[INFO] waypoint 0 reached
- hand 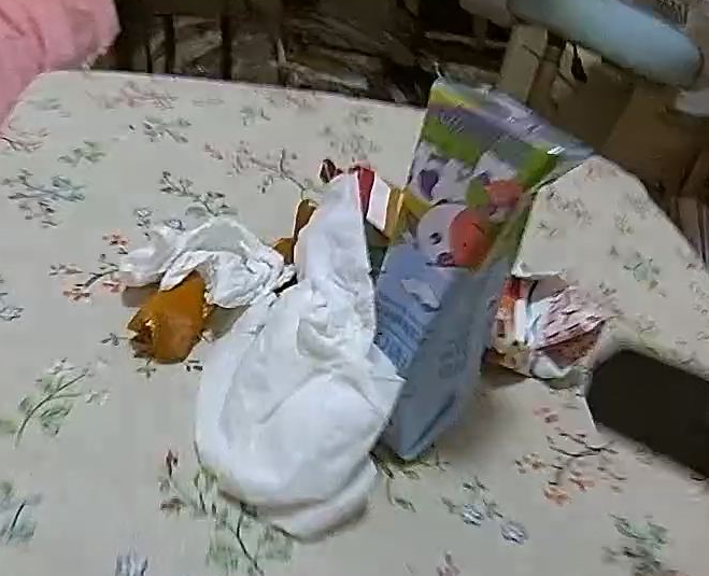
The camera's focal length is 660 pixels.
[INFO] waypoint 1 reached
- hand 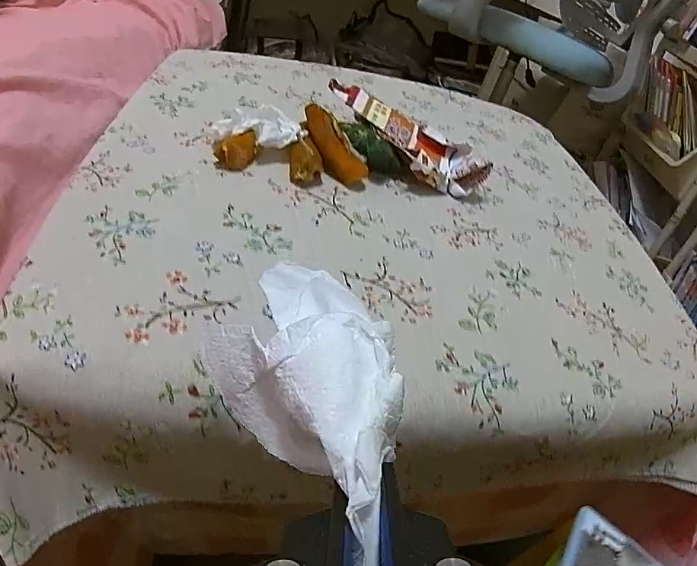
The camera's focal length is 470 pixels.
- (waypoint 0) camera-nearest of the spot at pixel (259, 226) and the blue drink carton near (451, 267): The blue drink carton near (451, 267).
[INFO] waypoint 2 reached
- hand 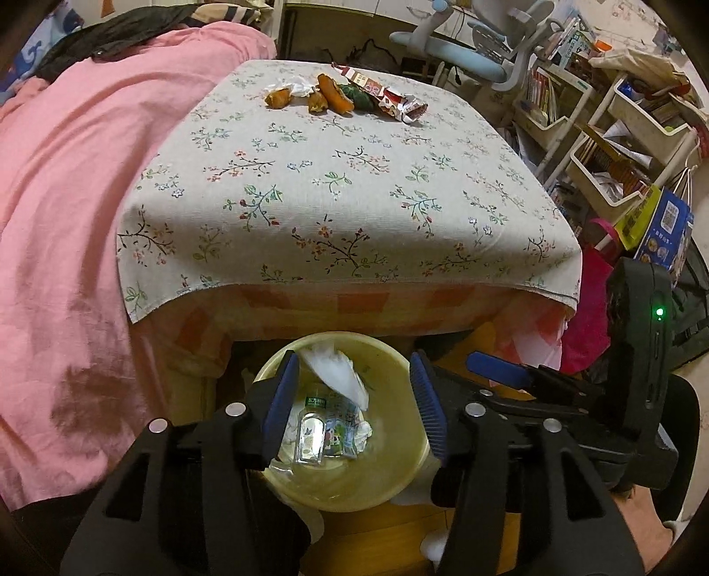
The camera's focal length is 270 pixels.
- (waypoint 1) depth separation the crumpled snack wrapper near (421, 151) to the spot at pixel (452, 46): 137.0 cm.
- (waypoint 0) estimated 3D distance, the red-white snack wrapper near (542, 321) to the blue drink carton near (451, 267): 12.7 cm.
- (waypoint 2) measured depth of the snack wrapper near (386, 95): 32.1 cm.
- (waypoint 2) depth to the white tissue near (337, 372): 32.9 cm.
